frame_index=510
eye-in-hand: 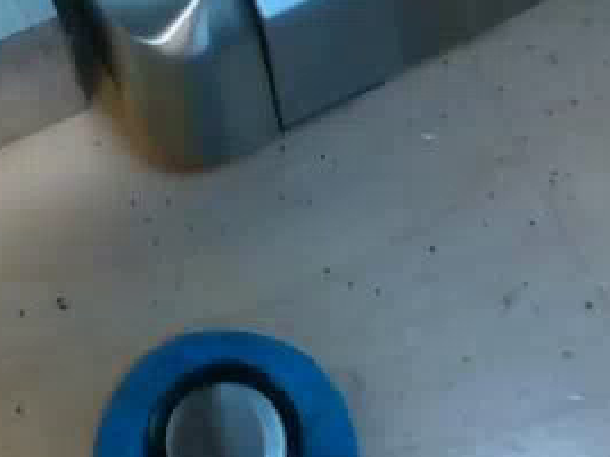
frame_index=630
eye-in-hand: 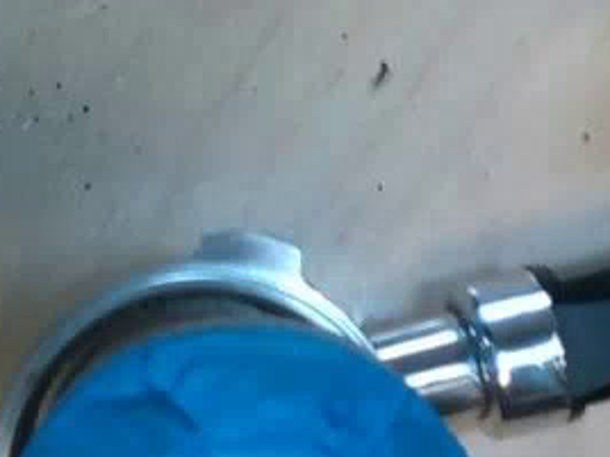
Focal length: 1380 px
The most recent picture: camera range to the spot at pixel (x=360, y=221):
9 in
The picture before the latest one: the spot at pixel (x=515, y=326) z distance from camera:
11 in
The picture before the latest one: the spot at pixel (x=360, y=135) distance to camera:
11 in
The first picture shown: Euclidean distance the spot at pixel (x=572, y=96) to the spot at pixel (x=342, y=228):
2 in
